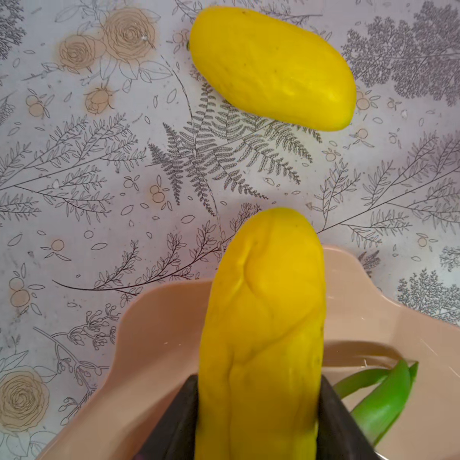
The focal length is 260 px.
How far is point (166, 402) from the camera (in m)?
0.135
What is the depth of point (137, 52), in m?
0.195
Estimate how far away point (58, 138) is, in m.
0.187
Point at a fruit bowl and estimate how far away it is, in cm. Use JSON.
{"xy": [377, 331], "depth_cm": 15.3}
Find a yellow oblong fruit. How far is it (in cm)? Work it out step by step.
Position in the image: (269, 64)
Edges: (189, 41), (355, 95)
Size in pixels = sqrt((355 - 189)^2 + (95 - 41)^2) = 175 px
Physical size ≈ 11.6 cm
Distance = focal length * physical size / size in pixels = 260 * 11.6 / 175 = 17.2 cm
